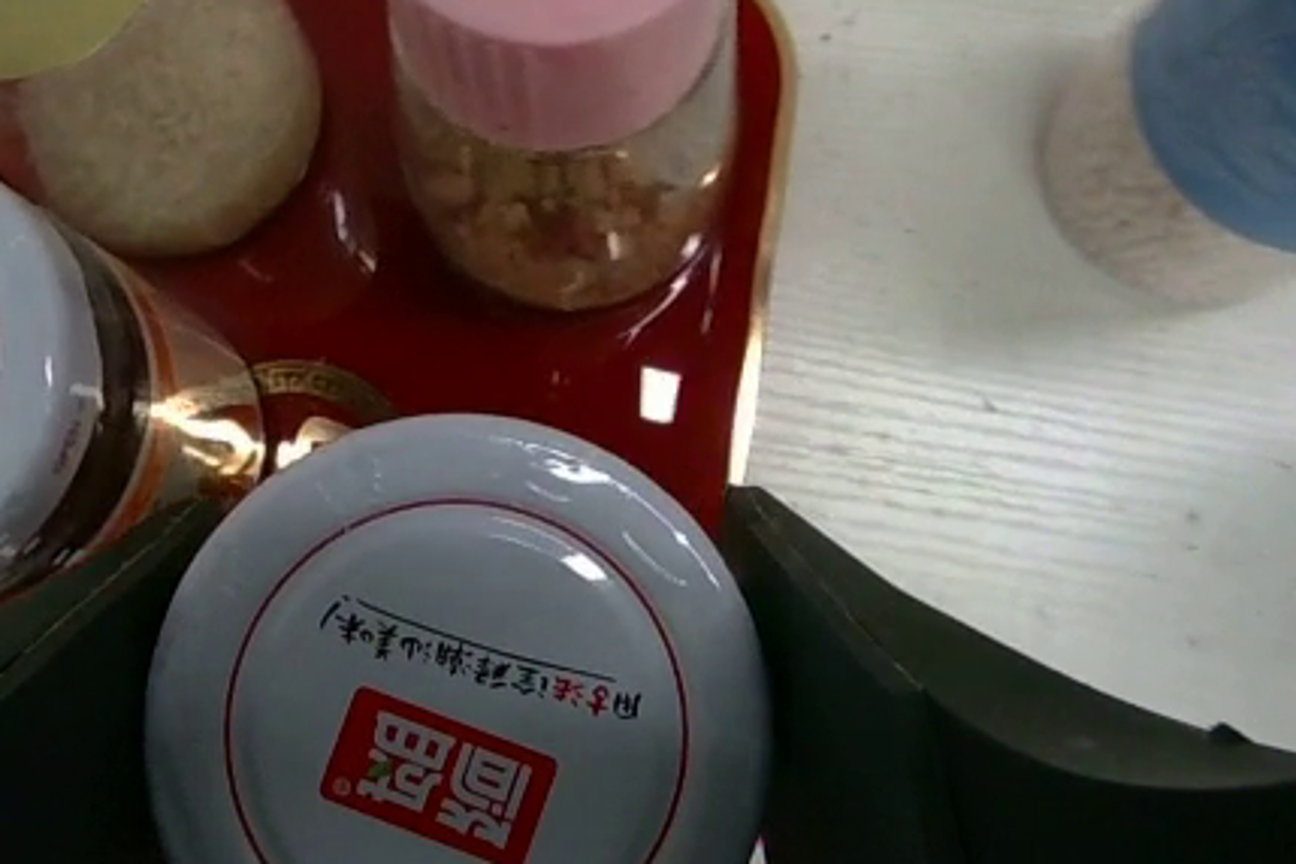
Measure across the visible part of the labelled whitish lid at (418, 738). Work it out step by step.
Physical size: about 5.8 cm
Edges: (149, 738), (768, 738)
Apparent size = 768 - 149 = 619 px
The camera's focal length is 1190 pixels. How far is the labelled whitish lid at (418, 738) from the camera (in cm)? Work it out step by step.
Depth = focal length * physical size / apparent size = 1190 * 5.8 / 619 = 11.2 cm
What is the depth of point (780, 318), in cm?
23.8
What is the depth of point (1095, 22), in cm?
24.5
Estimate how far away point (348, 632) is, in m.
0.111
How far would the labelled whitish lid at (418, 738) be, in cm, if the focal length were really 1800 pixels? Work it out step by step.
Depth = focal length * physical size / apparent size = 1800 * 5.8 / 619 = 16.9 cm
